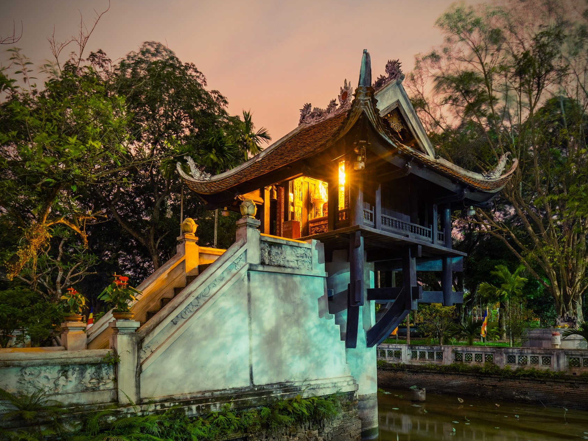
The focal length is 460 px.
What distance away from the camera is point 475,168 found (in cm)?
2674

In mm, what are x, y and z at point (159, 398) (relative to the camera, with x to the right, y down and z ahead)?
(-2038, 2698, 7096)

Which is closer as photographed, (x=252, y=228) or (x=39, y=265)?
(x=252, y=228)

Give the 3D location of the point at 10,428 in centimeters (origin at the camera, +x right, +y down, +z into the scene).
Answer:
(-346, 253, 576)

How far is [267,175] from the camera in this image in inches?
440

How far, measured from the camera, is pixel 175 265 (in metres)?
10.2

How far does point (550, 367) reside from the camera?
47.5ft

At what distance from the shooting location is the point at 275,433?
331 inches

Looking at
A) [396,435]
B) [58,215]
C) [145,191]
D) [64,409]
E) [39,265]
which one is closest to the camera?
[64,409]

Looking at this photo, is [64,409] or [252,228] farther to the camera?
[252,228]

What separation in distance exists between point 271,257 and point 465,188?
5.77 meters

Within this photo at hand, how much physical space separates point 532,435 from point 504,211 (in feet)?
71.1

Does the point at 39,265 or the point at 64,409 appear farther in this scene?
the point at 39,265

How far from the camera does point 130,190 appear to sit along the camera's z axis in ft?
86.1

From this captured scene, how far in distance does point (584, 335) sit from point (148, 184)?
70.6 ft

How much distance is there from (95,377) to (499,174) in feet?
35.4

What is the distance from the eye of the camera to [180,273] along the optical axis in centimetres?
1011

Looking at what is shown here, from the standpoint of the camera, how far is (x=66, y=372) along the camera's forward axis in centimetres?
637

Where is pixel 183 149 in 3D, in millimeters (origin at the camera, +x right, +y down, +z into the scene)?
(-3086, -1979, 13027)

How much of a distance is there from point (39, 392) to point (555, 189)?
19983mm

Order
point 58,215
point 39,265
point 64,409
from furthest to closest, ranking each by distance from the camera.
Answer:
1. point 58,215
2. point 39,265
3. point 64,409

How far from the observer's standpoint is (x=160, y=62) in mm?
24758

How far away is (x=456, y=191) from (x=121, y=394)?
887 cm
